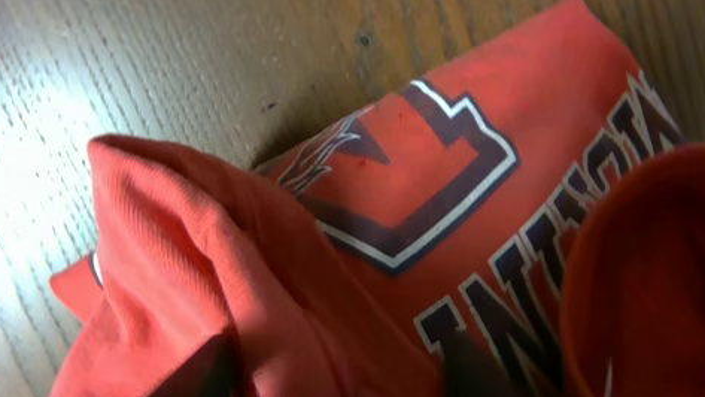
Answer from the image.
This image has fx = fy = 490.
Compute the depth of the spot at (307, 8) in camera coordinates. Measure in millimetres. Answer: It's roughly 182 millimetres from the lens.
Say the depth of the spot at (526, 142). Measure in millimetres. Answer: 146 millimetres or so.
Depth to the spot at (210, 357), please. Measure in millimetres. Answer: Depth: 81 millimetres.
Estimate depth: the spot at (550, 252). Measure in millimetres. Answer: Maybe 131 millimetres.
